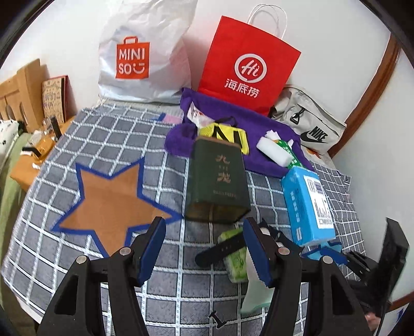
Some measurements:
Estimate the distance from the camera to the dark green box at column 217, row 181. (Unit: inches) Roughly is fine. Number only.
Answer:
8
Looking from the camera, how much further away is the yellow pouch at column 228, row 135 than pixel column 169, row 255 (inches)? Roughly is fine. Number only.
Answer:
6
What's the depth to the purple towel at column 261, row 129 (inches)? Roughly is fine. Number only.
Answer:
17
Say whether pixel column 109, row 110 is located less than 30 inches from the camera that shot this.
Answer:
yes
